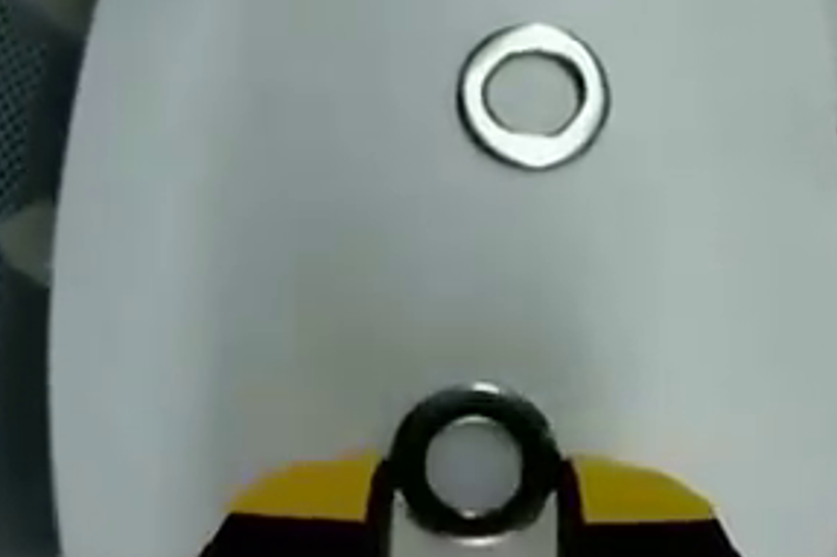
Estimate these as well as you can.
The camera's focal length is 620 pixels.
[INFO] the small washer at pixel 523,150 width: 3.5 centimeters
[INFO] the small washer at pixel 523,150 camera range: 14.0 centimeters
